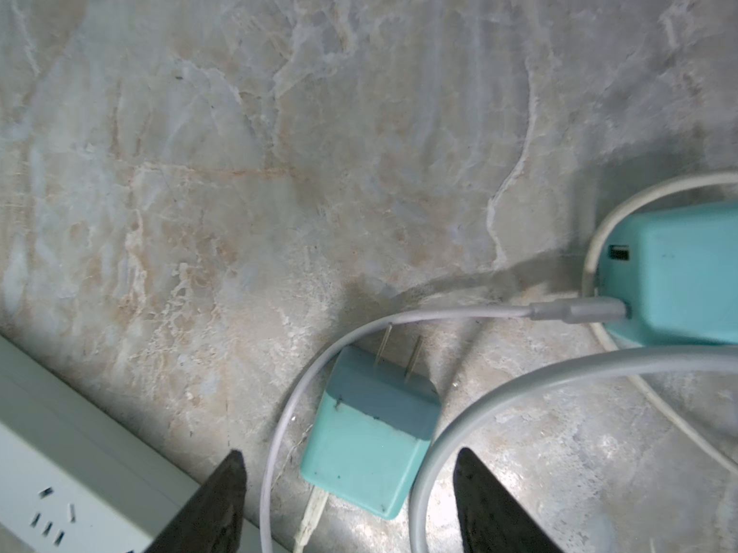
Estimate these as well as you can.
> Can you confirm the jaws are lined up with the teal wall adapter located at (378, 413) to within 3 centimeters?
Yep
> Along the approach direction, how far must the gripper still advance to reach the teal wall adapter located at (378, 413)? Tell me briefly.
It's 2.4 centimeters.
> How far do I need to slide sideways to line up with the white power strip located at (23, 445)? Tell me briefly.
That's 13.7 centimeters to the left.
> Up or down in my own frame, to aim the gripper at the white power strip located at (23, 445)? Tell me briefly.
Go down.
